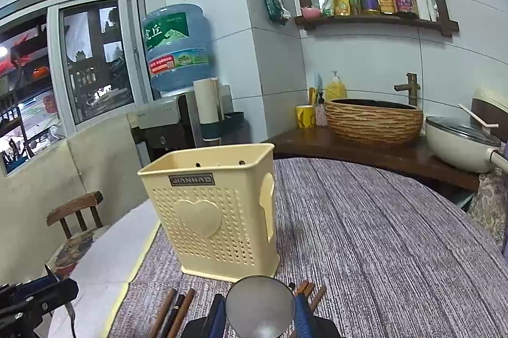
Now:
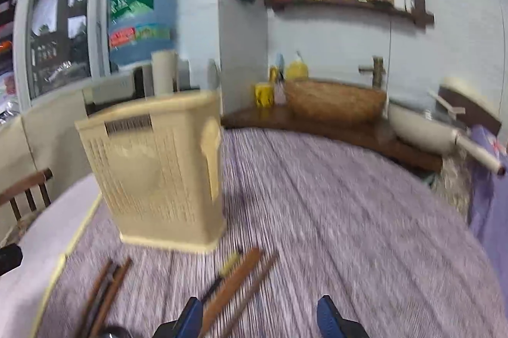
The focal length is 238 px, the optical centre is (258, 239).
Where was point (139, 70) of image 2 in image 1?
[183, 98]
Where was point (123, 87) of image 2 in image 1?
[168, 114]
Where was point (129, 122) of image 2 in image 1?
[193, 177]
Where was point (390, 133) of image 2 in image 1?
[428, 153]
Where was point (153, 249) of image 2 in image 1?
[214, 281]
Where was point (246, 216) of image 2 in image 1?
[297, 250]
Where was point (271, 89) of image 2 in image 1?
[312, 111]
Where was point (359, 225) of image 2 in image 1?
[398, 257]
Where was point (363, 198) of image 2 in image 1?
[403, 229]
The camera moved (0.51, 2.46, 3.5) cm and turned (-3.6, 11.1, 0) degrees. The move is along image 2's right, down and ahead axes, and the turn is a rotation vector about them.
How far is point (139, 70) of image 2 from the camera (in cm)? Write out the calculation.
Same point in image 1: (183, 98)
Lens distortion: too large to triangulate
Depth ≈ 56.2 cm
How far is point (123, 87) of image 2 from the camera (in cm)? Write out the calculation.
Same point in image 1: (168, 114)
Lens distortion: too large to triangulate
Depth ≈ 58.9 cm
